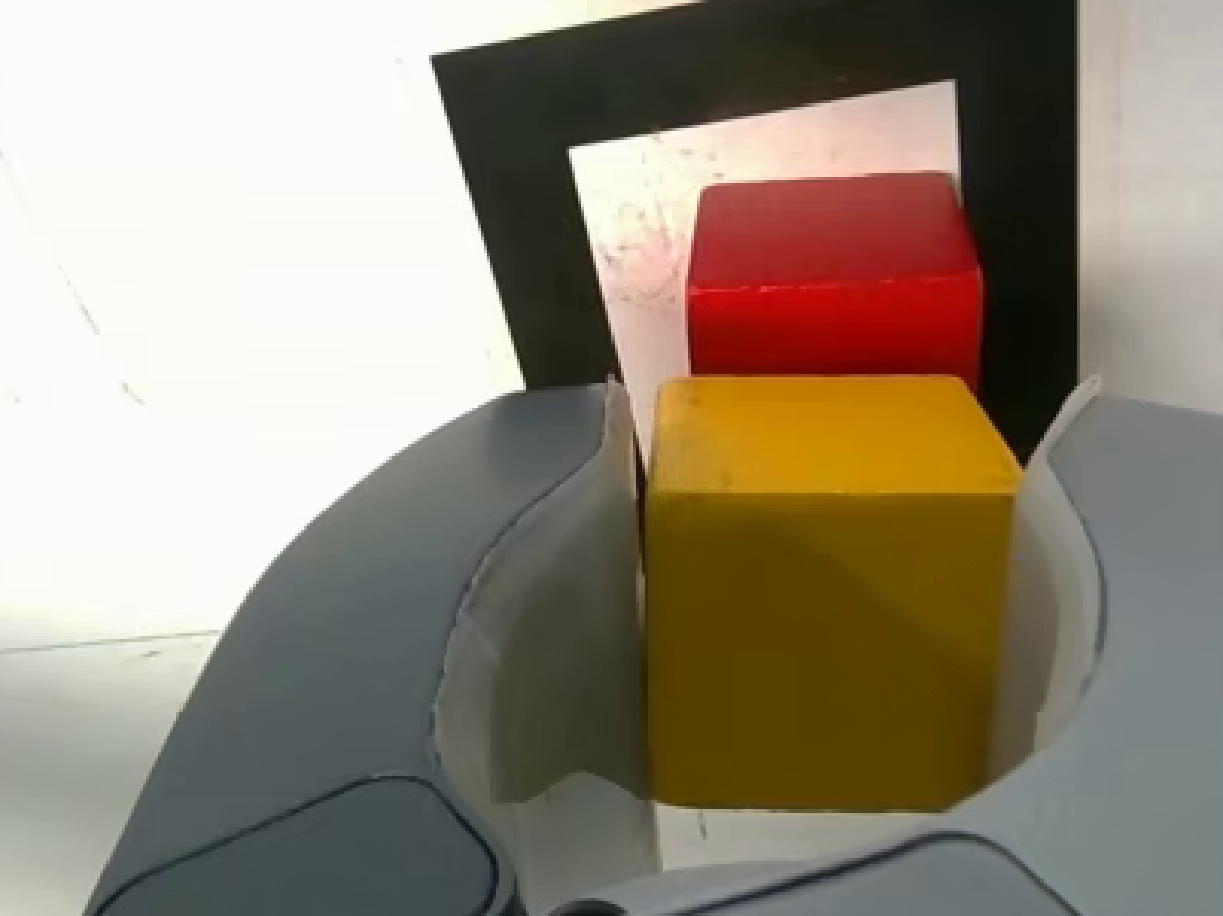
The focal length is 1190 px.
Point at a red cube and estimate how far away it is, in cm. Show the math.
Location: (850, 275)
Opposite edges: (687, 268), (982, 281)
Span in pixels = √((982 − 687)² + (281 − 268)²) = 295 px
Real span ≈ 4.0 cm
Distance = focal length × real span ÷ span in pixels = 1190 × 4.0 ÷ 295 = 16.1 cm
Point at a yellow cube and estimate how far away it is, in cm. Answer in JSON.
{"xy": [829, 512], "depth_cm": 11.4}
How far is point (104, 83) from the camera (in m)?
0.193
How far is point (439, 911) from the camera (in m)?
0.067
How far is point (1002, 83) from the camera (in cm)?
17.9
